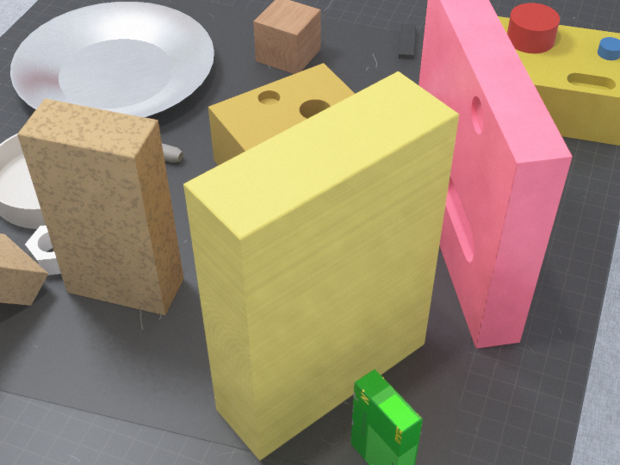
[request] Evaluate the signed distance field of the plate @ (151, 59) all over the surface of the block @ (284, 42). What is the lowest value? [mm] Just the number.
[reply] 43
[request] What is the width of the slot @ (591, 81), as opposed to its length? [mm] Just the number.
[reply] 19
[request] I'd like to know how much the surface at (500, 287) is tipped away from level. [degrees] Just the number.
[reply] 90
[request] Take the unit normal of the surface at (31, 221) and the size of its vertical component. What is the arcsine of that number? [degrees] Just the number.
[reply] 2
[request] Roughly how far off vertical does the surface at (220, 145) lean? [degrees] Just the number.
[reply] 0
